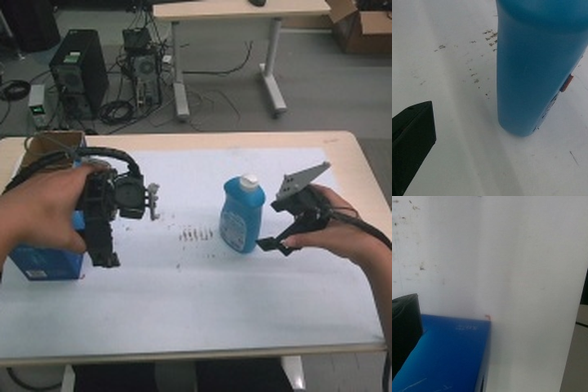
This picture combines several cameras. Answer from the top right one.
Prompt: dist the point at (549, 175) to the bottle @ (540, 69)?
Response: 0.135 m or so.

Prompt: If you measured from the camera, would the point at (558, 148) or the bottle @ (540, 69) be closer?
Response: The bottle @ (540, 69) is closer to the camera.

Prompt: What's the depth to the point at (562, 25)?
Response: 0.059 m.

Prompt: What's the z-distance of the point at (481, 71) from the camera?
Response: 0.229 m.

